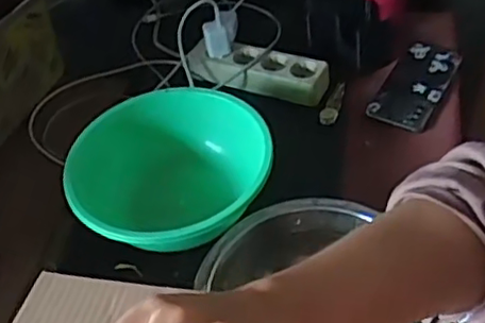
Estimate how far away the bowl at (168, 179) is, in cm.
77.8
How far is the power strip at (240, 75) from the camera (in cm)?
93.8
